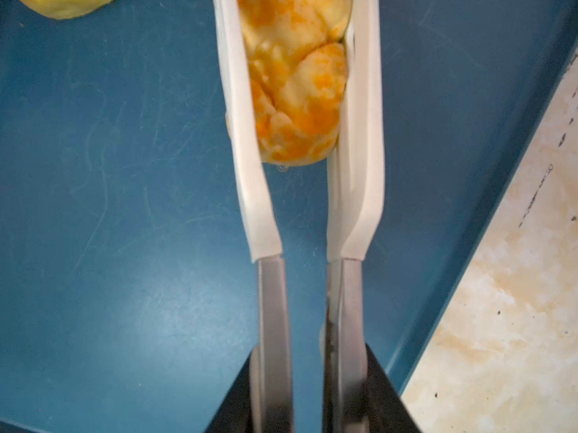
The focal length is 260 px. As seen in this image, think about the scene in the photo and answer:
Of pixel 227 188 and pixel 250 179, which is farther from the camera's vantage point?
pixel 227 188

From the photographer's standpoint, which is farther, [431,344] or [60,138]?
[431,344]

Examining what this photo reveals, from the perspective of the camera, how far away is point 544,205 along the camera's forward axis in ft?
0.527

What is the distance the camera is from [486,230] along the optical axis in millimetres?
162

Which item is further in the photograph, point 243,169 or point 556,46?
point 556,46

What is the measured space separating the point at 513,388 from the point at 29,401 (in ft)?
1.022

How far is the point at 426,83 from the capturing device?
140 mm

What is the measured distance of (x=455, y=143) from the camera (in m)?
0.146

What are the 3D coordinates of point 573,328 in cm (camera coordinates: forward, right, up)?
(17.6, 20.5, -7.6)

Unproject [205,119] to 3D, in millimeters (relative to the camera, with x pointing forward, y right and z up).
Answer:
(138, -42, 47)

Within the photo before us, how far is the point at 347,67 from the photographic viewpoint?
0.088 metres

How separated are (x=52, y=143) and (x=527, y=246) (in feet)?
0.924

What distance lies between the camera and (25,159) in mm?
140

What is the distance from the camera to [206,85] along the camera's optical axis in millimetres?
135

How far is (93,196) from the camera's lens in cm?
14.3

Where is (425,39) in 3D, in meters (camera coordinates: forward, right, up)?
(0.137, 0.074, 0.090)

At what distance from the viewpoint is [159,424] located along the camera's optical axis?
168mm

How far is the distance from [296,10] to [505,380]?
0.823 feet

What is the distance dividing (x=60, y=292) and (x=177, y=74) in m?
0.125

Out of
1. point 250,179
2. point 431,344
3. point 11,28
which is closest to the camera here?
point 250,179

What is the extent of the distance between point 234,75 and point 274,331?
63 millimetres

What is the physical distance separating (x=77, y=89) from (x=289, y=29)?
114 millimetres

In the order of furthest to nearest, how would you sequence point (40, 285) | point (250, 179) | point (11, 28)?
1. point (40, 285)
2. point (11, 28)
3. point (250, 179)
